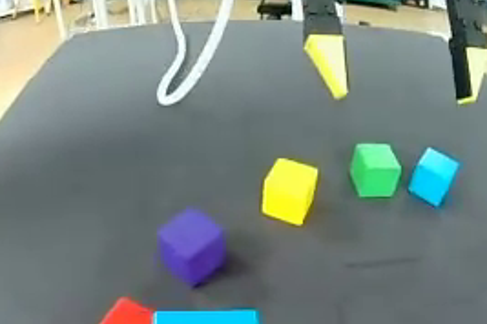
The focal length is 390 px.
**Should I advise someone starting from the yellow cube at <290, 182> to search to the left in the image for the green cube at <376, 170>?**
No

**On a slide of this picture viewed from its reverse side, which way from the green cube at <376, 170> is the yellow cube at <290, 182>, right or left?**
Right

